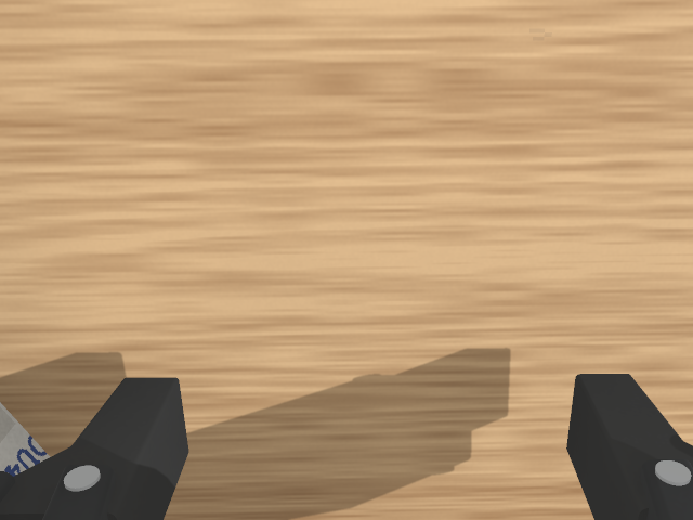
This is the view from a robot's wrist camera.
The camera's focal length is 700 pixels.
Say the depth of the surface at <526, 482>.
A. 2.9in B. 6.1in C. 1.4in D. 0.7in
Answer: B
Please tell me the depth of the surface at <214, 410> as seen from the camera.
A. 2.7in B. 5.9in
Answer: B
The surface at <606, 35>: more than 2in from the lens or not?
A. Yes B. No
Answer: A
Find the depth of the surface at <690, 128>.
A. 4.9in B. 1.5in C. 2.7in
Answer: A
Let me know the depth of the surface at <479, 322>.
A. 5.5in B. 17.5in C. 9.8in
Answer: A
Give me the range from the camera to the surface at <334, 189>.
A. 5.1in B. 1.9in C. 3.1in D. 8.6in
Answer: A
